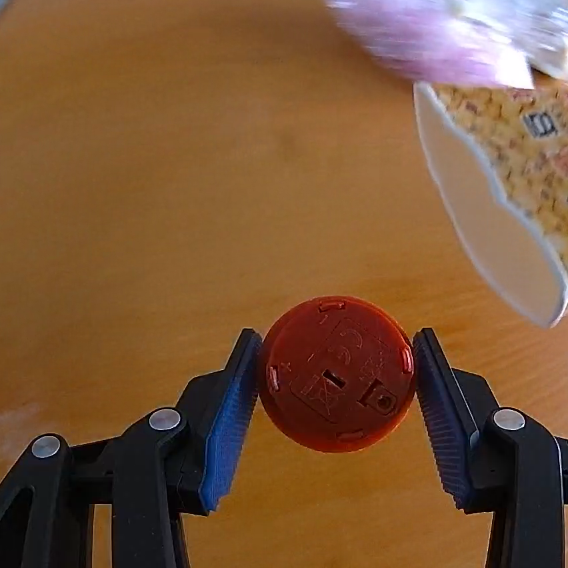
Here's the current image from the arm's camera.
### The orange lid doesn't move. Which way, right or left, does the plastic bag at (513, 19) need to travel in the image to reach it?
A) left B) right
A

### Okay, so there's the plastic bag at (513, 19). Is the orange lid farther from the camera than that, or closer?
A) closer B) farther
A

### which way does the orange lid move in the image to get to the plastic bag at (513, 19), up or down?
A) up B) down
A

